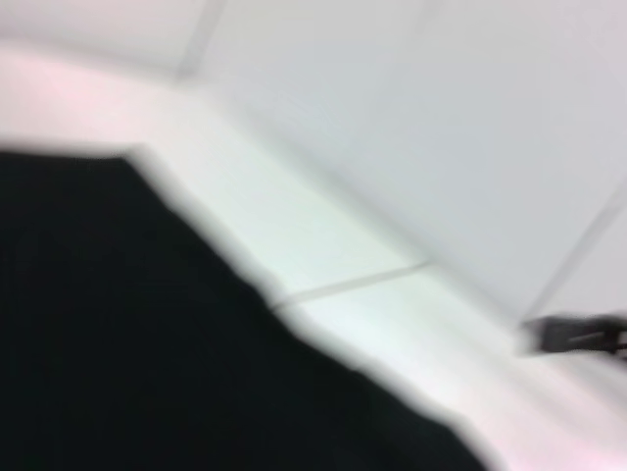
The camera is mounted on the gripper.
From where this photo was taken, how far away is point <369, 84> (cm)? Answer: 97.6 centimetres
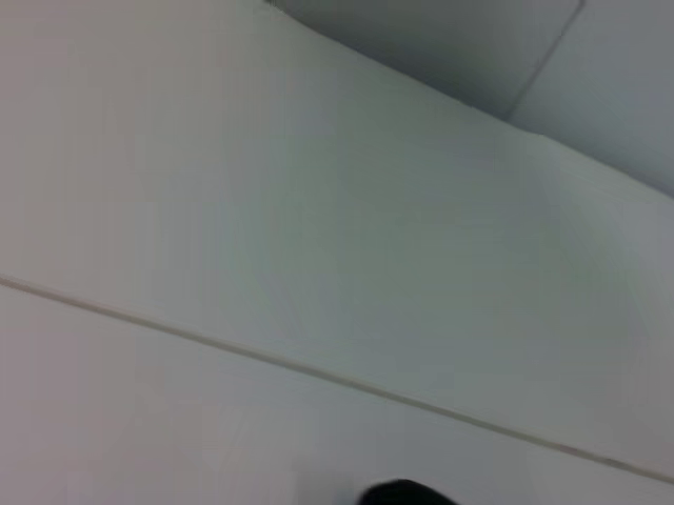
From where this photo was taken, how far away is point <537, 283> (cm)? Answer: 47.7 centimetres
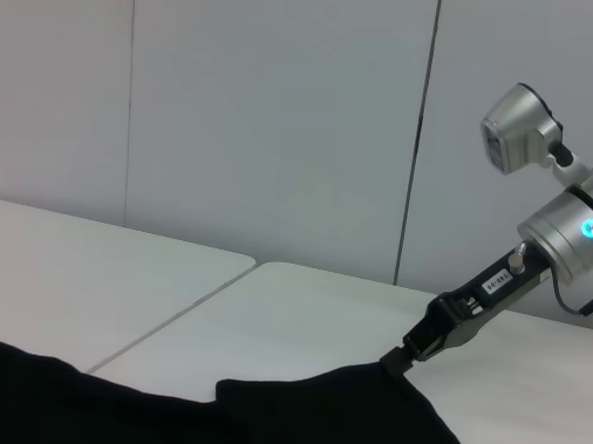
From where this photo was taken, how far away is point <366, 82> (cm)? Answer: 83.6 centimetres
